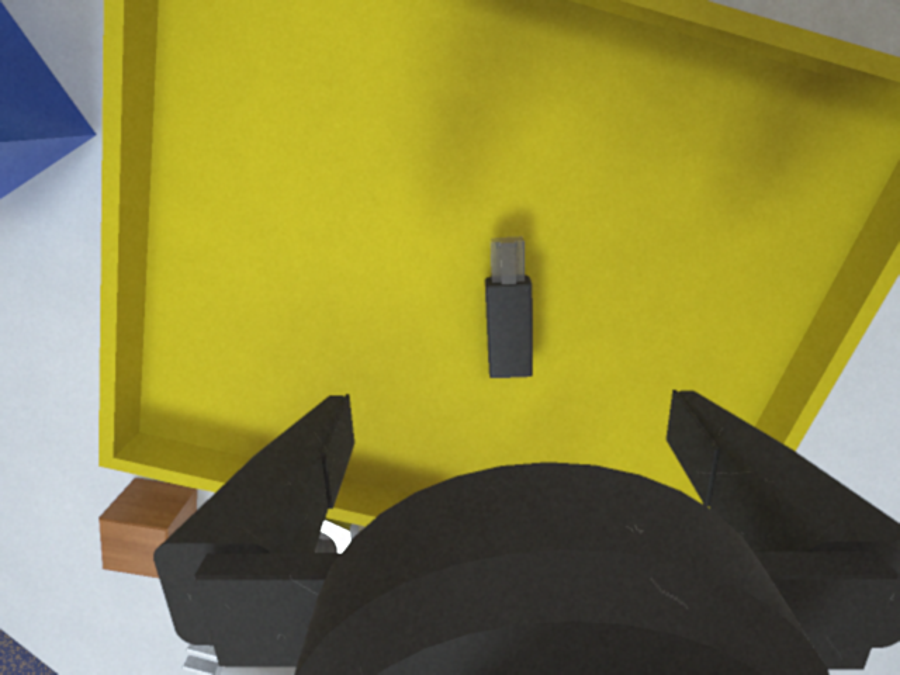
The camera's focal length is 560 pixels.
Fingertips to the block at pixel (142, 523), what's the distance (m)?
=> The block at pixel (142, 523) is located 0.169 metres from the end effector's fingertips.
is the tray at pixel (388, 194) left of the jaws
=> yep
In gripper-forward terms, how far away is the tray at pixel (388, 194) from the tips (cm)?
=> Measured along the approach axis, the fingertips are short of the tray at pixel (388, 194) by 6.6 centimetres.
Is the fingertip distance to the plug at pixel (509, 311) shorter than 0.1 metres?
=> yep
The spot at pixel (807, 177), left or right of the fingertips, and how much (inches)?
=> The left-right offset of the spot at pixel (807, 177) with respect to the end effector is 4.1 inches to the right.
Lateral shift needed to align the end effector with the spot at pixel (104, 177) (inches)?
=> The side-to-side move that centers the gripper on the spot at pixel (104, 177) is 5.1 inches to the left.
